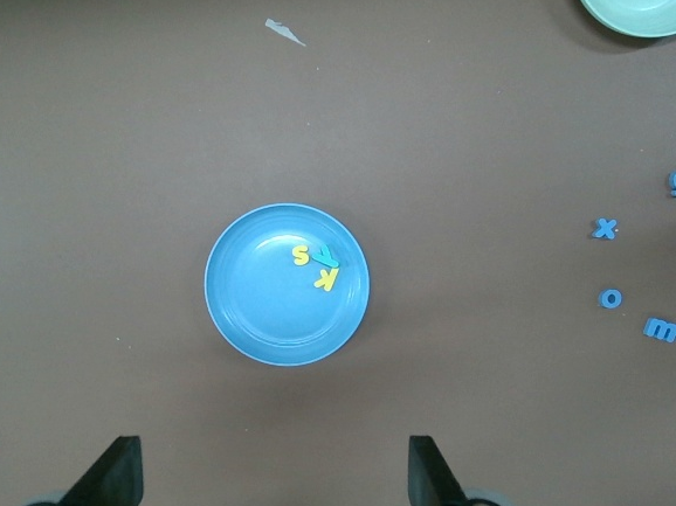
What's the distance from my viewpoint to the round mid-blue plate near 287,275?
(A) 560 mm
(B) 157 mm
(C) 296 mm
A
aligned with the round mid-blue plate near 287,275 within 10 mm?
(A) Yes
(B) No
B
